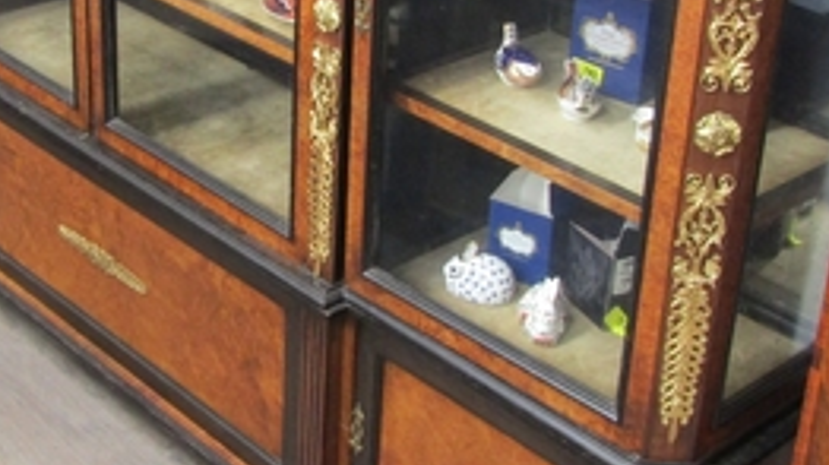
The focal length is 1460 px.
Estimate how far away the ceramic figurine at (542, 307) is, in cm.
169.2
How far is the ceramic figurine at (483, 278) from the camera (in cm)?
177.1
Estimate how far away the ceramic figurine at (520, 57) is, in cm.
173.5
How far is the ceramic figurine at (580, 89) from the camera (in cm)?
166.8
